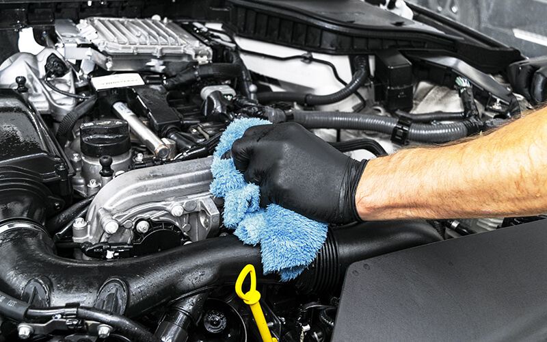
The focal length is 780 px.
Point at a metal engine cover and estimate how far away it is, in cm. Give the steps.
Position in the image: (153, 202)
Edges: (72, 228), (208, 190)
Span in the image = √((208 − 72)² + (228 − 190)²) = 141 px
Real span ≈ 17.3 cm
Distance from the camera = focal length × real span ÷ span in the image = 780 × 17.3 ÷ 141 = 95.7 cm
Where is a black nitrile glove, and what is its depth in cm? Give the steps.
Position in the image: (299, 172)
Edges: (236, 140), (355, 203)
Span in the image = √((355 − 236)² + (203 − 140)²) = 135 px
Real span ≈ 15.9 cm
Distance from the camera = focal length × real span ÷ span in the image = 780 × 15.9 ÷ 135 = 91.9 cm
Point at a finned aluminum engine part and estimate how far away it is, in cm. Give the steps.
Position in the image: (129, 43)
Edges: (58, 36), (211, 50)
Span in the image = √((211 − 58)² + (50 − 36)²) = 154 px
Real span ≈ 24.2 cm
Distance from the camera = focal length × real span ÷ span in the image = 780 × 24.2 ÷ 154 = 122.6 cm
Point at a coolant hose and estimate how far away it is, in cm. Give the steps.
Position in the image: (387, 126)
Edges: (292, 115), (478, 130)
Span in the image = √((478 − 292)² + (130 − 115)²) = 187 px
Real span ≈ 29.1 cm
Distance from the camera = focal length × real span ÷ span in the image = 780 × 29.1 ÷ 187 = 121.4 cm
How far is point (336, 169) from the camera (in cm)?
92.2
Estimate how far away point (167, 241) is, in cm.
95.7
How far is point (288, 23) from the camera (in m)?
1.334
